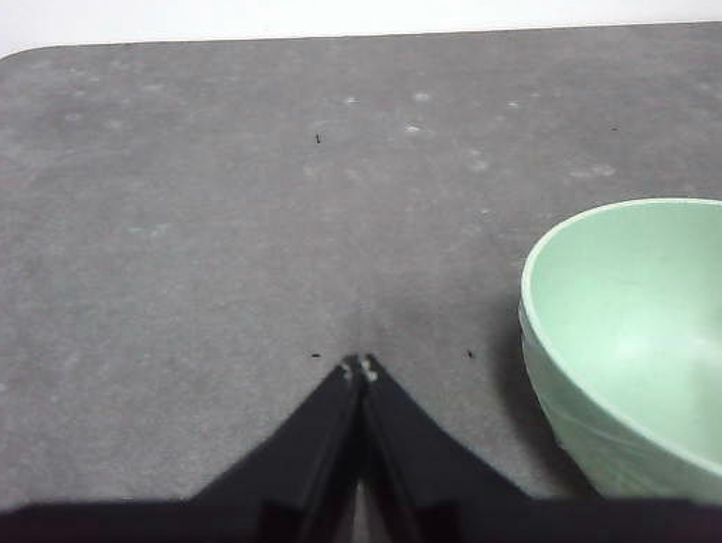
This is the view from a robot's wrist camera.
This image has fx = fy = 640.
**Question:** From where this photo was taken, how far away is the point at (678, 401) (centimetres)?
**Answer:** Around 27.2 centimetres

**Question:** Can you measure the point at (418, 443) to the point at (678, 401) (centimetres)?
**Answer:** Around 21.9 centimetres

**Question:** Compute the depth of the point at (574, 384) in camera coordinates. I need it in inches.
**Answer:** Around 7.5 inches

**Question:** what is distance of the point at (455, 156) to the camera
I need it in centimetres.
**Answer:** Around 47.6 centimetres

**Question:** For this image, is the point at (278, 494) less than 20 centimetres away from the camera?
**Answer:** Yep

